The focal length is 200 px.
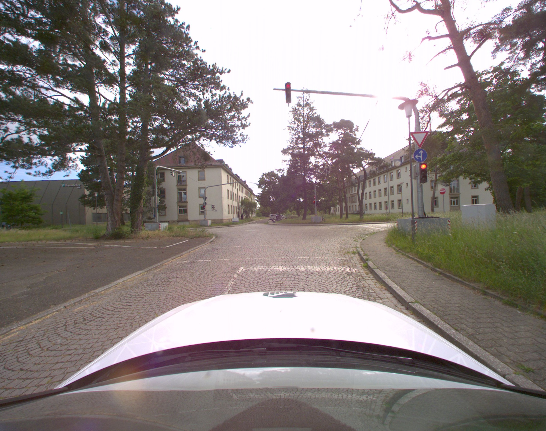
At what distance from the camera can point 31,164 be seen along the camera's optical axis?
8.34 m

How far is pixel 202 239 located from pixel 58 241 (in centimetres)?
966

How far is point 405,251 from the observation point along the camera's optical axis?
691 cm

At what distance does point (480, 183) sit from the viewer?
18.5 meters

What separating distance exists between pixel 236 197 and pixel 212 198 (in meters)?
15.1

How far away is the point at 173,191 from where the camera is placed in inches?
1661

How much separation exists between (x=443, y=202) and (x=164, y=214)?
5778 cm

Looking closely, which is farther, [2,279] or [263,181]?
[263,181]

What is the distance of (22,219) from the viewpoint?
29079mm

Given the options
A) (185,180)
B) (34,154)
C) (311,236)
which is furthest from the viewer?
(185,180)

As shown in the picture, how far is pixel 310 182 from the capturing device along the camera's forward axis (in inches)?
1435

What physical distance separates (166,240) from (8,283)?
26.5ft

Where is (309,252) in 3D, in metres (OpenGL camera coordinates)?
(1.31, -1.49, -8.08)

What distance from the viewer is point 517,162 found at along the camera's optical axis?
15208mm

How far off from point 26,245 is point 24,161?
267 inches

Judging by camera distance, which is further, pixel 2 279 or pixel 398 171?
pixel 398 171

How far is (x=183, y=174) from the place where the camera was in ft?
139

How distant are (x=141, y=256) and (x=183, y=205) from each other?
36.9 meters

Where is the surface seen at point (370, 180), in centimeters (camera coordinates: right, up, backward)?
(2853, 1014, -6213)

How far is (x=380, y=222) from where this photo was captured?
89.4 feet

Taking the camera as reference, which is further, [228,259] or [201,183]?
[201,183]

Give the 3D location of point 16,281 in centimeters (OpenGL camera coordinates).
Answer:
(-650, -165, -509)

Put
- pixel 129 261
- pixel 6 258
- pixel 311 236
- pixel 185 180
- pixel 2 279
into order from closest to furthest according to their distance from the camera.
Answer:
pixel 2 279 < pixel 129 261 < pixel 6 258 < pixel 311 236 < pixel 185 180
